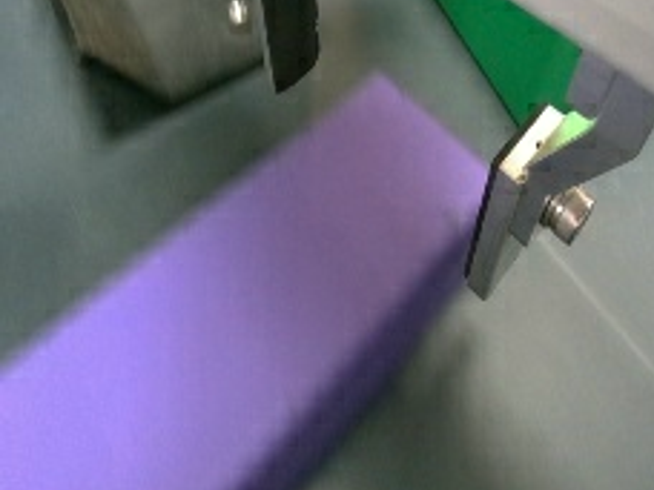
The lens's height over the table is 5 inches.
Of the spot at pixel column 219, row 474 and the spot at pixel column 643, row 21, the spot at pixel column 219, row 474 is lower.
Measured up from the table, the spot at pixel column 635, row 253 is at 0 inches.
